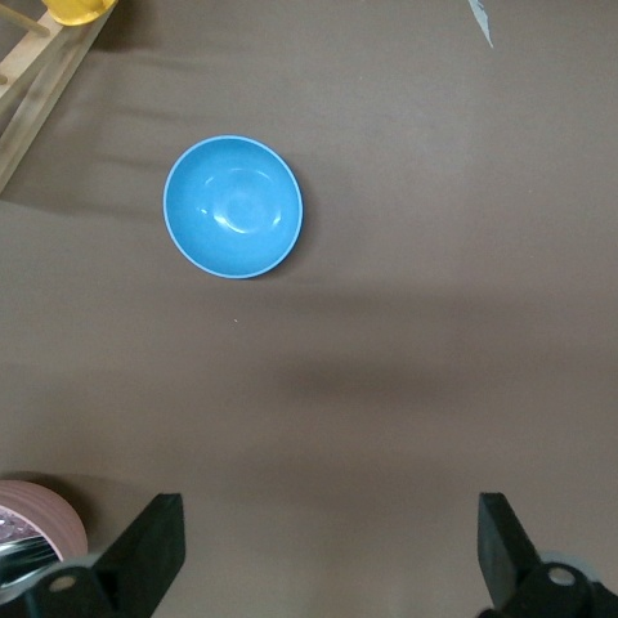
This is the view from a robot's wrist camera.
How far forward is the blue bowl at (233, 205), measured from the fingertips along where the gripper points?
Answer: 370 millimetres
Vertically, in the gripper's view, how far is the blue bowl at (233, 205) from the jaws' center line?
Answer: up: 144 millimetres
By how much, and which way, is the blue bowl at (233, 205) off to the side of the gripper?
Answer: left: 127 millimetres
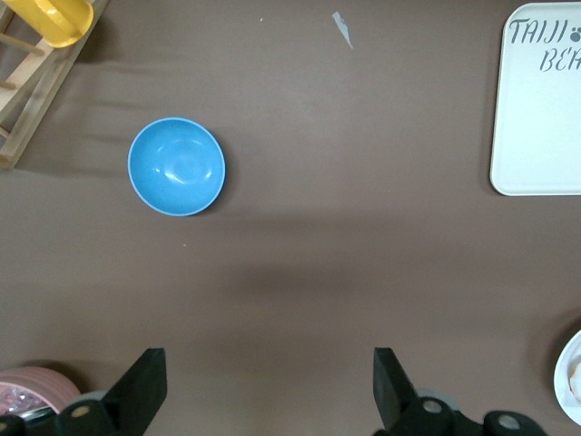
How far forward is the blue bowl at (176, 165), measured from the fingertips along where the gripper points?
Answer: 372 millimetres
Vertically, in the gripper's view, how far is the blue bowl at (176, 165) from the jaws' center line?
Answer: up: 114 millimetres
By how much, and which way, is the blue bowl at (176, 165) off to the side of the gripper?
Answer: left: 165 millimetres
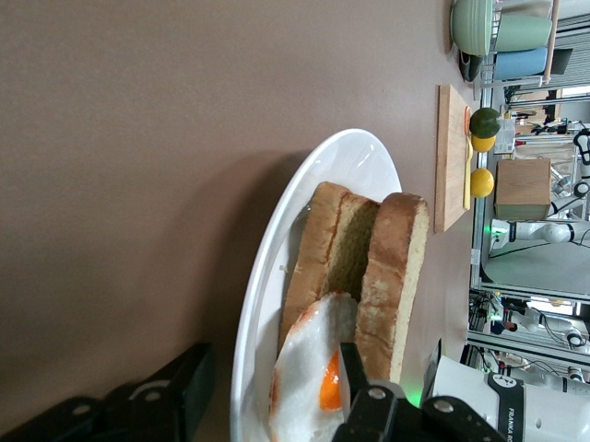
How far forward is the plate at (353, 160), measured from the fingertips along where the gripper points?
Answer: 56 millimetres
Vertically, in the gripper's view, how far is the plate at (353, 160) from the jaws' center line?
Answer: up: 96 millimetres
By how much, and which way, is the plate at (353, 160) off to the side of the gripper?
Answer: right: 43 millimetres
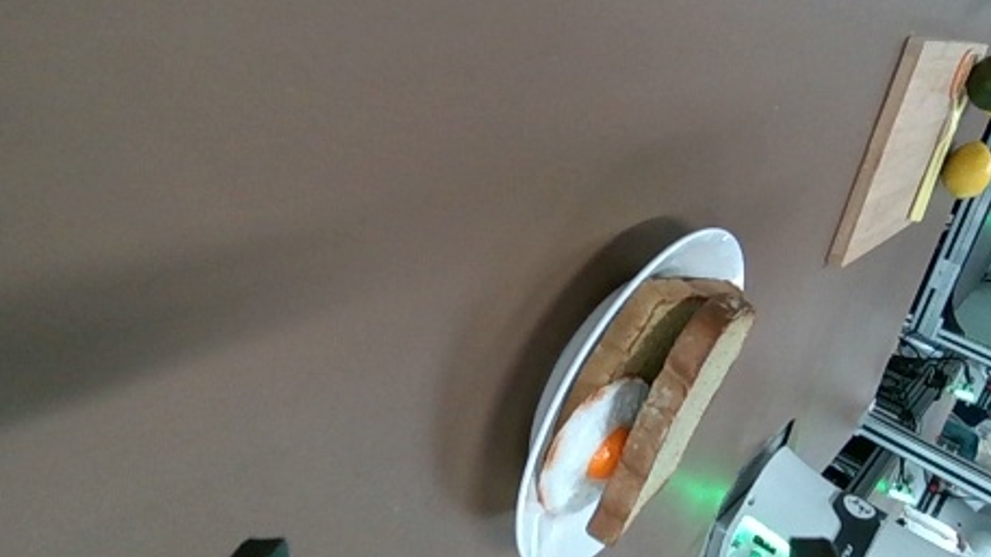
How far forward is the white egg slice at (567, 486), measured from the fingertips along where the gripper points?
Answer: 288 millimetres
